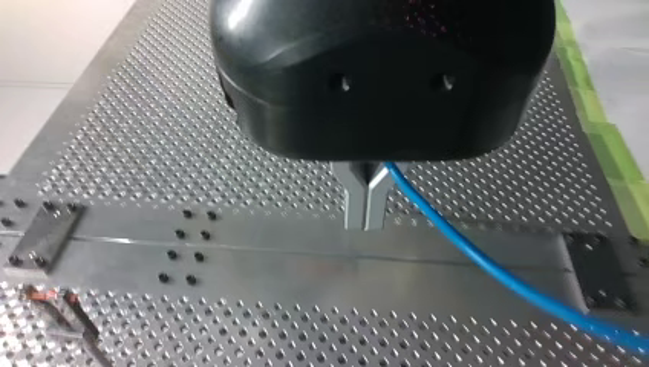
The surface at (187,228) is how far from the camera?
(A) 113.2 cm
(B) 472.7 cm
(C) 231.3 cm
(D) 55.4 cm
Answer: (D) 55.4 cm
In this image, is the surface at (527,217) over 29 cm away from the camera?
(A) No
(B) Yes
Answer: (B) Yes
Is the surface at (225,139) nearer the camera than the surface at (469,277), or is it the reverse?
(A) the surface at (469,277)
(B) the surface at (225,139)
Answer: (A) the surface at (469,277)
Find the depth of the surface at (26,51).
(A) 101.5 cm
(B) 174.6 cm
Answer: (B) 174.6 cm
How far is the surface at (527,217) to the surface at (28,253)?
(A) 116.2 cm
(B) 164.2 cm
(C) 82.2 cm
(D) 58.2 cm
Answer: (D) 58.2 cm
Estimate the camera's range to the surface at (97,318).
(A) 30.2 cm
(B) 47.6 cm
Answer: (B) 47.6 cm
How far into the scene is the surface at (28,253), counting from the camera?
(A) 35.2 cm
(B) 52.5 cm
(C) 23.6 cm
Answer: (B) 52.5 cm
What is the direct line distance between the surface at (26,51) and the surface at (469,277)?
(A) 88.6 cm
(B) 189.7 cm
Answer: (B) 189.7 cm
